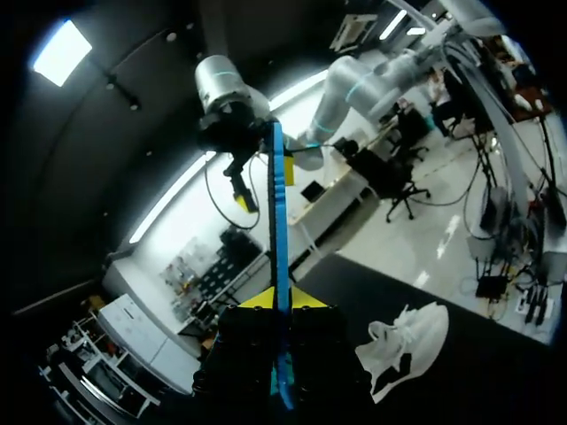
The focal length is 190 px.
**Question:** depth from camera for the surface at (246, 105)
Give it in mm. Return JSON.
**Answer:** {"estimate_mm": 290}

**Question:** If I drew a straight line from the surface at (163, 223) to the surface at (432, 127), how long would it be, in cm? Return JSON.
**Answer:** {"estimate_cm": 614.3}

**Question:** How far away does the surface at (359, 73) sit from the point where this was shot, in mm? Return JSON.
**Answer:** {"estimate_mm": 325}

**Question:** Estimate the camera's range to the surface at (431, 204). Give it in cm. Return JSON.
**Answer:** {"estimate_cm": 159.3}

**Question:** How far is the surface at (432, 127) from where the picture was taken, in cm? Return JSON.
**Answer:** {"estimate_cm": 292.9}

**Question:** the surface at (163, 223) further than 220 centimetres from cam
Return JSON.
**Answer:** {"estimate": true}

